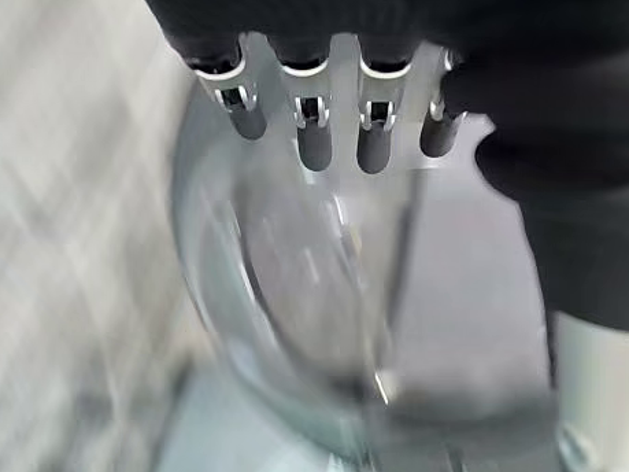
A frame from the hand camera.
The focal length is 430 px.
1. If I'm looking through this camera, how far away is the spot at pixel (602, 417) (meters)? Answer in JSON.
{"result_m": 0.082}
2. How far is the spot at pixel (388, 232) from me, looking through this camera (meters)? Answer in JSON.
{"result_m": 0.269}
3. Could you work out the distance between the spot at pixel (543, 415) and the spot at pixel (388, 232) (meters)? Answer in JSON.
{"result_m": 0.148}
4. If you measured straight from the spot at pixel (602, 417) to the spot at pixel (71, 161) with a ruler, what would you get (meters)? Answer in JSON.
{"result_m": 0.598}
5. How far into the scene is the spot at pixel (265, 185), counting from the camera (meters)? Answer in JSON.
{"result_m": 0.283}
6. How far does the spot at pixel (241, 445) lie from the point of view of this shot (meters)? Answer in JSON.
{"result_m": 0.529}
7. In this picture, how far from the camera is the spot at pixel (543, 415) (meters)? Answer in JSON.
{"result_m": 0.253}
8. Calculate the distance from the spot at pixel (265, 185) to the spot at pixel (241, 445). Report lengths in meters. Answer in JSON.
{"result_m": 0.383}
